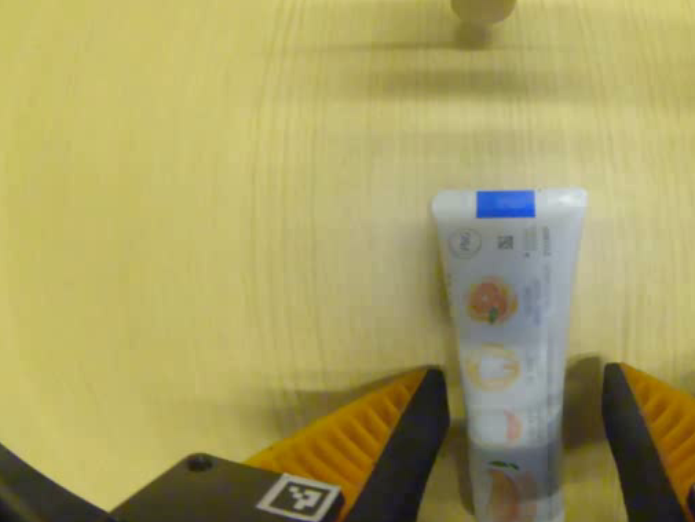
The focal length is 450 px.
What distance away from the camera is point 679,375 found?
13.3 cm

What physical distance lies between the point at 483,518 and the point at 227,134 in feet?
0.623

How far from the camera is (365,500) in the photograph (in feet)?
0.289

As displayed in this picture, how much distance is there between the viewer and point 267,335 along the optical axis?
0.165 m

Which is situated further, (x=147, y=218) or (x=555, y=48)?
(x=147, y=218)

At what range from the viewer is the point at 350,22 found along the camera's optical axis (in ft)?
0.499

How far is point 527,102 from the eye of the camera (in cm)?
13.9

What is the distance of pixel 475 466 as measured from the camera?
137 millimetres

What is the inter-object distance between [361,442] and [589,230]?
11.1 cm

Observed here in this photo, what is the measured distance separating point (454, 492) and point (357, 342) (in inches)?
3.19

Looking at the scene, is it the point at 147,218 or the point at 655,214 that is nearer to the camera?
the point at 655,214

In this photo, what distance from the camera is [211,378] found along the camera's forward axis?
17.3 cm

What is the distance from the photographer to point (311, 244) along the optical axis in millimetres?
159

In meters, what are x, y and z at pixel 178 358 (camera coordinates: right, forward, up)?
(-0.076, 0.176, -0.048)

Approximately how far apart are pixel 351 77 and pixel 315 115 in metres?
0.021

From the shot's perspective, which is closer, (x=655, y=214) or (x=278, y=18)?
(x=655, y=214)

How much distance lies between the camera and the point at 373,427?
4.67 inches

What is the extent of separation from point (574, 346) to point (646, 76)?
125mm

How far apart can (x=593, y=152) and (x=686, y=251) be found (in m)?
0.058

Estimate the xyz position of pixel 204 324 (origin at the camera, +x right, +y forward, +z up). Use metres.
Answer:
(-0.060, 0.172, -0.029)

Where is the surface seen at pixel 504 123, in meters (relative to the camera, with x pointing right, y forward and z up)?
(0.054, 0.141, 0.056)
